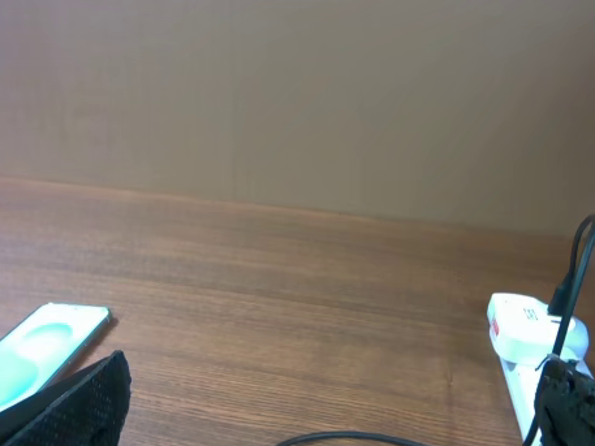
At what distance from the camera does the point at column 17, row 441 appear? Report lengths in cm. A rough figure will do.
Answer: Its depth is about 7 cm.
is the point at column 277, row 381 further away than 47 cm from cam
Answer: Nope
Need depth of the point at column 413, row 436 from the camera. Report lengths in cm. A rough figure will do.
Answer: About 29 cm from the camera.
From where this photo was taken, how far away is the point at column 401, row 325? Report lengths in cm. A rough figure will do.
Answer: Close to 40 cm.
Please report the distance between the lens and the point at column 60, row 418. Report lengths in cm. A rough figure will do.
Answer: About 8 cm.
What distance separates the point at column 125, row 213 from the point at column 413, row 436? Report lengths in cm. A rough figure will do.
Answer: About 49 cm, straight-line.
